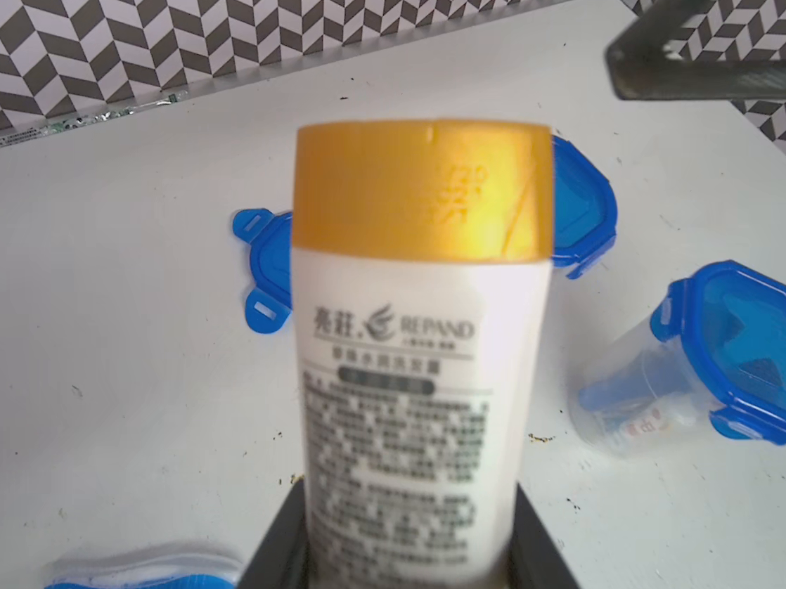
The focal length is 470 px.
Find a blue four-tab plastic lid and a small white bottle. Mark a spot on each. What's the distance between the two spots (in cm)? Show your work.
Blue four-tab plastic lid: at (585, 197), depth ≈ 27.2 cm
Small white bottle: at (421, 200), depth ≈ 6.7 cm
Difference in the image plane ≈ 11.0 cm
Depth difference = 27.2 - 6.7 = 20.5 cm
Straight-line distance = √(difference in the image plane² + depth difference²) = √(11.0² + 20.5²) = 23.3 cm
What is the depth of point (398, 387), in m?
0.071
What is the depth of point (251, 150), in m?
0.437
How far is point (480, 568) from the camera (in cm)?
7.7
